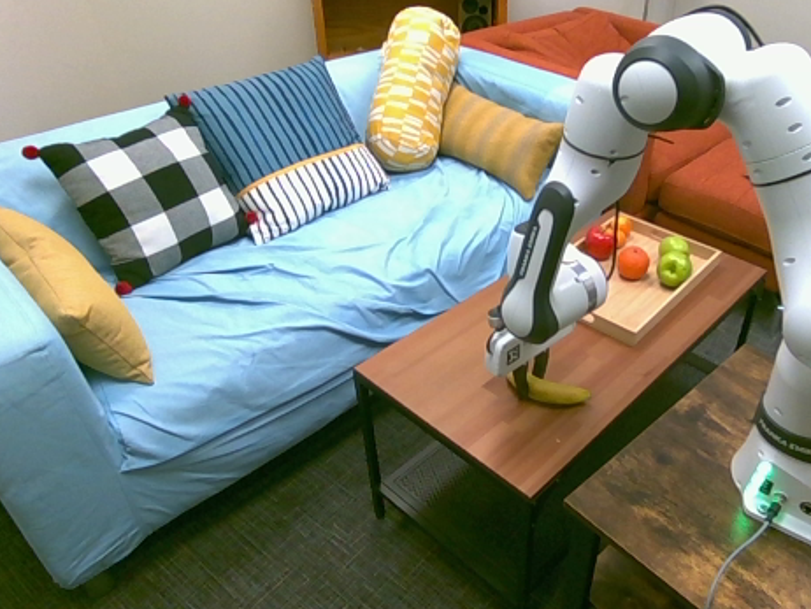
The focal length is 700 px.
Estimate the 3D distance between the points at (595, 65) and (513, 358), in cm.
51.0
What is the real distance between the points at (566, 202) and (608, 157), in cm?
8.0
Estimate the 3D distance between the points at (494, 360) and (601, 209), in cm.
34.6
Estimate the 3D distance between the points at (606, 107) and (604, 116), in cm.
1.1
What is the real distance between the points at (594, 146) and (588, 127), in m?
0.026
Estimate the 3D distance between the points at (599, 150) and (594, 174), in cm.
3.2
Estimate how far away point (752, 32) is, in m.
0.838
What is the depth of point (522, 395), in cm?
126.6
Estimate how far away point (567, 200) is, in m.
0.924
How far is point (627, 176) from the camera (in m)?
0.931
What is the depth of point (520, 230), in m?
1.100
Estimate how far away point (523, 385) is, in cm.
124.6
